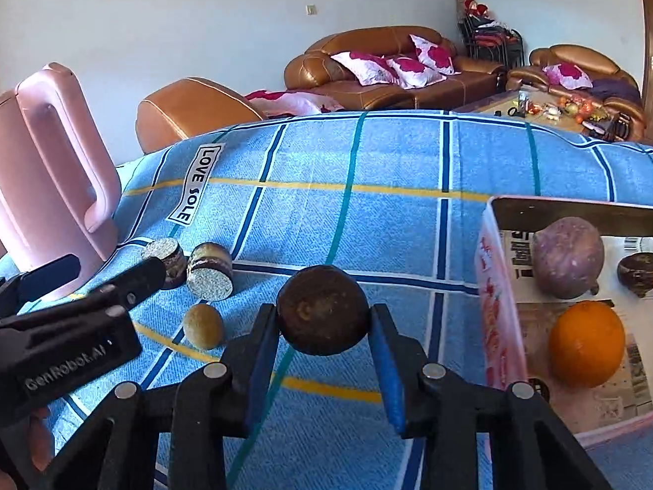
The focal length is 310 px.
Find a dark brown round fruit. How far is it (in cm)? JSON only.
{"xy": [321, 306], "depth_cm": 11.0}
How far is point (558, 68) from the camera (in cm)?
204.5
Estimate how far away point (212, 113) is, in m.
0.928
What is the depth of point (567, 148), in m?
0.196
